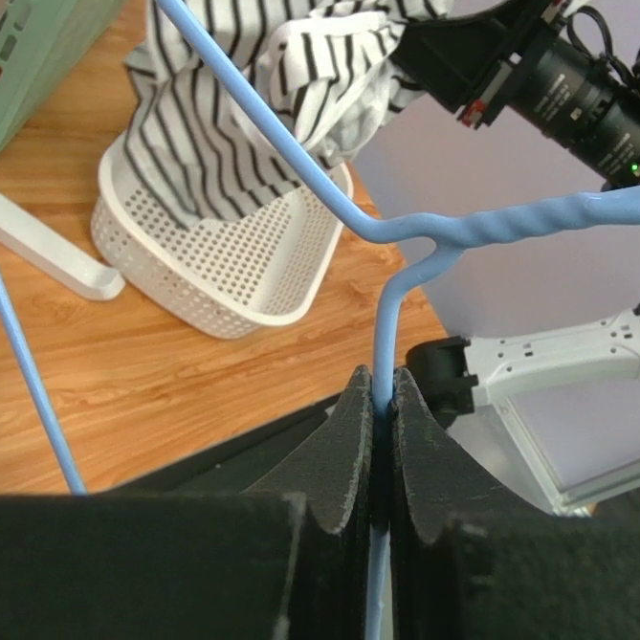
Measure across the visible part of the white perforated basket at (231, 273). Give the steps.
Physical span ~ 23.3 cm
Edge pixels: (93, 218), (321, 278)
Span in the image = sqrt((321 - 93)**2 + (278 - 218)**2) = 236 px
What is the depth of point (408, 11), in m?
0.425
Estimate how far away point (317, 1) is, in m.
0.436
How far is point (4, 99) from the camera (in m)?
0.505
